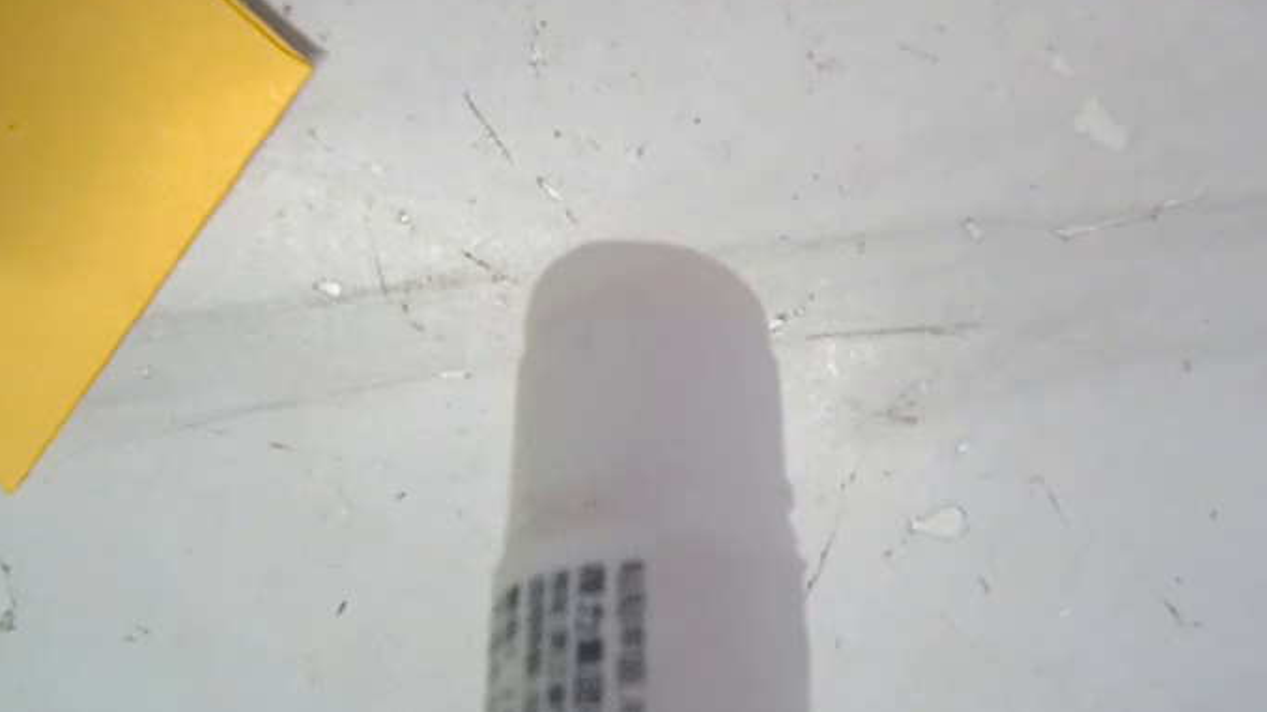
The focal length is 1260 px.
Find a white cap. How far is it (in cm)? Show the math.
Location: (649, 378)
Edge pixels: (630, 243), (649, 525)
Size in the image = √((649 - 630)² + (525 - 243)²) = 283 px
Physical size ≈ 2.3 cm
Depth = focal length · physical size / size in the image = 1260 · 2.3 / 283 = 10.2 cm
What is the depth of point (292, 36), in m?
0.21
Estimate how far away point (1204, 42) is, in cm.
19.5
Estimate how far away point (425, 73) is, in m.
0.21
